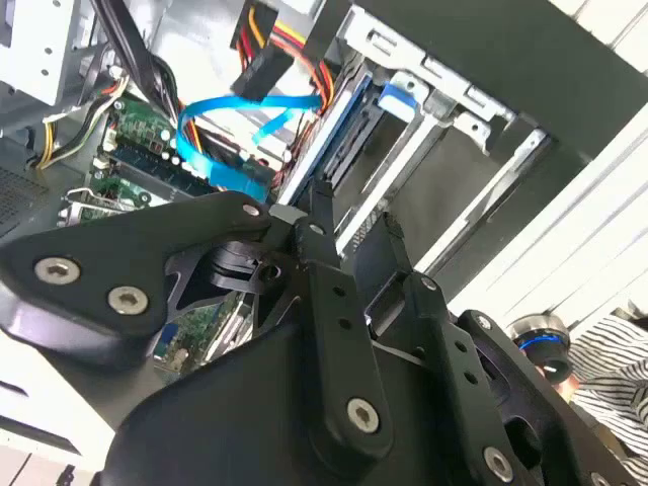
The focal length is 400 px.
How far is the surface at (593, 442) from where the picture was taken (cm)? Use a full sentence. From the lens, the surface at (593, 442) is about 8.6 centimeters away.
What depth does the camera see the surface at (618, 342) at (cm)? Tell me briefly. The surface at (618, 342) sits 67.2 centimeters from the camera.
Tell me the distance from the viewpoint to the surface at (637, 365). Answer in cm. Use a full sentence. The range from the camera to the surface at (637, 365) is 68.6 centimeters.
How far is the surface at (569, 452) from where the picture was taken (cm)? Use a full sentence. Seen from the camera, the surface at (569, 452) lies at a depth of 8.0 centimeters.
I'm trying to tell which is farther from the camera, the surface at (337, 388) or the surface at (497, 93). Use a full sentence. Between the surface at (337, 388) and the surface at (497, 93), the one lying at greater depth is the surface at (497, 93).
